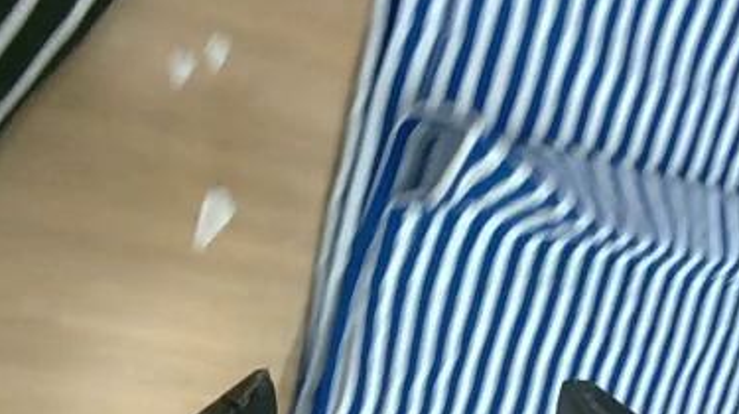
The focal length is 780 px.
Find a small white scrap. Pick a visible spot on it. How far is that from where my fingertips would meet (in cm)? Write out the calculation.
Where the fingertips would meet: at (421, 395), depth ~ 14.9 cm
Small white scrap: at (215, 215), depth ~ 21.8 cm
Forward = object depth - fingertip depth = 21.8 - 14.9 = 6.9 cm
Right of the fingertips ~ -6.0 cm
Down from the fingertips ~ -4.2 cm
Straight-line distance = sqrt(forward**2 + right**2 + down**2) = sqrt(6.9**2 + (-6.0)**2 + (-4.2)**2) = 10.1 cm
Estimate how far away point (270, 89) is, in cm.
21.4
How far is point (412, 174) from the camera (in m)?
0.235
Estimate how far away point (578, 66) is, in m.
0.249
